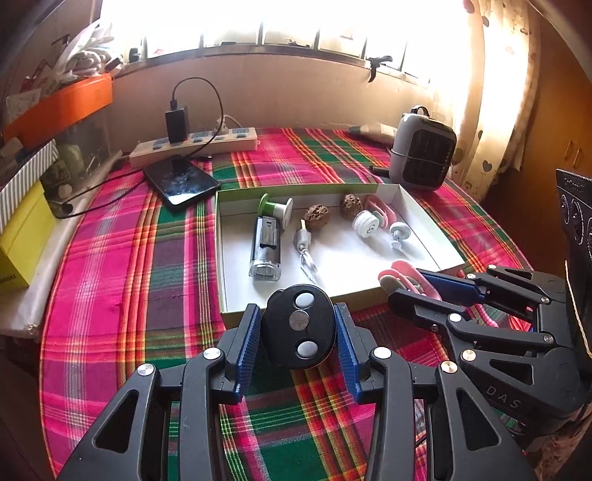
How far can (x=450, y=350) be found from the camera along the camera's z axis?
87mm

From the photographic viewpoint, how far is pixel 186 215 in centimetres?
25.2

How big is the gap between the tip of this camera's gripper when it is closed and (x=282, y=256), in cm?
9.7

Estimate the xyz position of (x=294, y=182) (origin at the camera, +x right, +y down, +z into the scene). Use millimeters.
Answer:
(-2, -101, 323)

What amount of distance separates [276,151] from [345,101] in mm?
305

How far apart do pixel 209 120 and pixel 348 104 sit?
374mm

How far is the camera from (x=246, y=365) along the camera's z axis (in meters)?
0.081

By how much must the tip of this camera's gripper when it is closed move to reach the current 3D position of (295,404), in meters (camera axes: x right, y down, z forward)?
(0.000, 0.073, 0.003)

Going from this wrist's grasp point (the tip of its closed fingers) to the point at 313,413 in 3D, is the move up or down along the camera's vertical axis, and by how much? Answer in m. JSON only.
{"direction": "down", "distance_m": 0.078}

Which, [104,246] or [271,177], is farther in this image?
[271,177]

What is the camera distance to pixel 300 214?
0.268 metres

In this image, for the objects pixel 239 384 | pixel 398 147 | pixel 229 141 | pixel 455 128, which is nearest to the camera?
pixel 239 384

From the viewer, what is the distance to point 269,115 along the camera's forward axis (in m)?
0.503

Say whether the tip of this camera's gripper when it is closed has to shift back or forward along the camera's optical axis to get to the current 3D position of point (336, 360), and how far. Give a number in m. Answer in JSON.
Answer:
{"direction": "forward", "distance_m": 0.029}

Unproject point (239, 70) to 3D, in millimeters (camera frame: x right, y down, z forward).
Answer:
(-131, -423, 398)

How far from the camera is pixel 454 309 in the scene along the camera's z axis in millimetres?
102

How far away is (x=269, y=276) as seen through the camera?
196mm

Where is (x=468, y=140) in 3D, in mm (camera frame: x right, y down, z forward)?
(437, -280, 401)

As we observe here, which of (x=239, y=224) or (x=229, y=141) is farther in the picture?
(x=229, y=141)

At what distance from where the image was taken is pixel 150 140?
0.431 metres

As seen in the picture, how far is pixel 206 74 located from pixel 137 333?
534mm

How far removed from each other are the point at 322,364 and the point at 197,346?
0.098 meters

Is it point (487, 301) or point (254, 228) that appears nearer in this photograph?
point (487, 301)

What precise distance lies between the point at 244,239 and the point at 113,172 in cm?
36.4

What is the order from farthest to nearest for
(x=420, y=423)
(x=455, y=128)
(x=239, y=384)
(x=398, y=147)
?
(x=455, y=128)
(x=398, y=147)
(x=420, y=423)
(x=239, y=384)

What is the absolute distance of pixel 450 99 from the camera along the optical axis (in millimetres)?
402

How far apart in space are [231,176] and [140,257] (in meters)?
0.180
